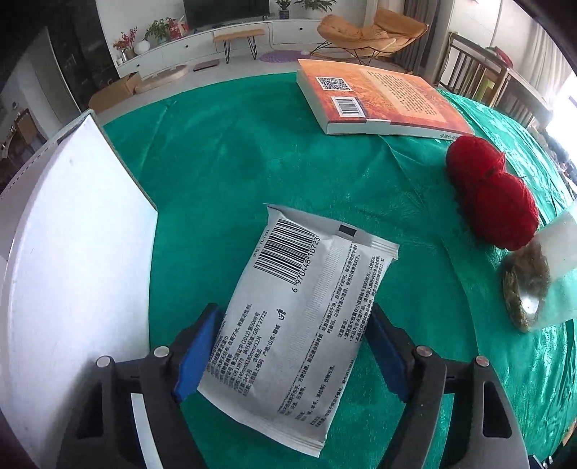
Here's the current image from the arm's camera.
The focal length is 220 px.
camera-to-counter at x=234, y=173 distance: 164 mm
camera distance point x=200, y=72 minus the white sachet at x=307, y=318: 1361 mm
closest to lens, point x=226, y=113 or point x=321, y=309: point x=321, y=309
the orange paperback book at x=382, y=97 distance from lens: 184 mm
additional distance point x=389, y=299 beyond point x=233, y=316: 21 mm
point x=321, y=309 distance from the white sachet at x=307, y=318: 8 mm
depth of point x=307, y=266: 111 mm
